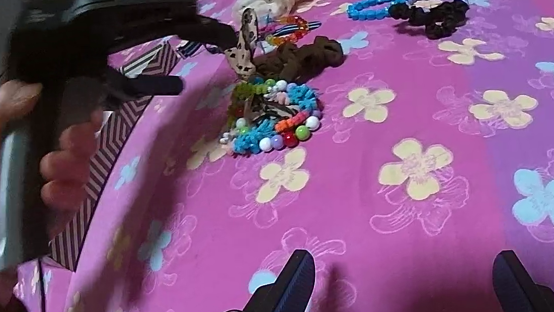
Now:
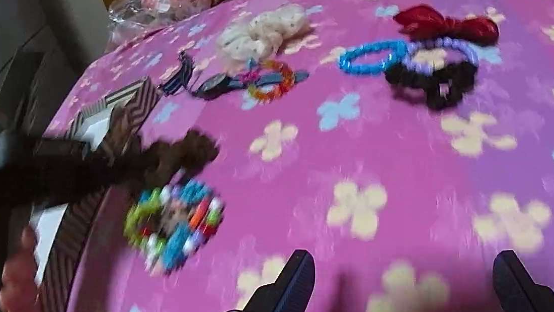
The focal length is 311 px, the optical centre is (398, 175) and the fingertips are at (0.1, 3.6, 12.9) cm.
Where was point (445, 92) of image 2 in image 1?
[441, 25]
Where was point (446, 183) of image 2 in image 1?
[445, 84]
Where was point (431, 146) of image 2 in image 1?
[430, 61]
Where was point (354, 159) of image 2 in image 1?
[365, 72]
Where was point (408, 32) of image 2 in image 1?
out of view
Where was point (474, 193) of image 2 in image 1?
[469, 90]
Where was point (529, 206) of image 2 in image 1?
[517, 97]
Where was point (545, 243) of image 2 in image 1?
[534, 122]
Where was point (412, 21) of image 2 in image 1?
out of view
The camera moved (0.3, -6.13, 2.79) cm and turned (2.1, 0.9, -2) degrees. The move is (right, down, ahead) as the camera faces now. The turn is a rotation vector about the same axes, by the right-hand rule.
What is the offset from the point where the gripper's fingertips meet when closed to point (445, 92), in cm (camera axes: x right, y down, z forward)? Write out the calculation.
In image 1: (441, 25)
Lens distortion: too large to triangulate
Depth by eye ≈ 23.6 cm
Right of the camera ≈ 3.7 cm
Down from the camera ≈ -6.5 cm
Offset = (right, down, depth) - fingertips = (3.7, -6.5, 23.6) - (0.1, 3.6, 12.9) = (3.6, -10.1, 10.7) cm
Between the fingers? no
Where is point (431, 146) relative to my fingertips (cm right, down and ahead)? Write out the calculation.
In image 1: (430, 61)
Lens distortion: too large to triangulate
Depth by eye ≈ 20.8 cm
Right of the camera = (x - centre x) * depth / focal length = (431 - 398) * 20.8 / 311 = 2.2 cm
Down from the camera = (y - centre y) * depth / focal length = (146 - 175) * 20.8 / 311 = -1.9 cm
Offset = (right, down, depth) - fingertips = (2.2, -1.9, 20.8) - (0.1, 3.6, 12.9) = (2.1, -5.5, 7.9) cm
Between the fingers? no
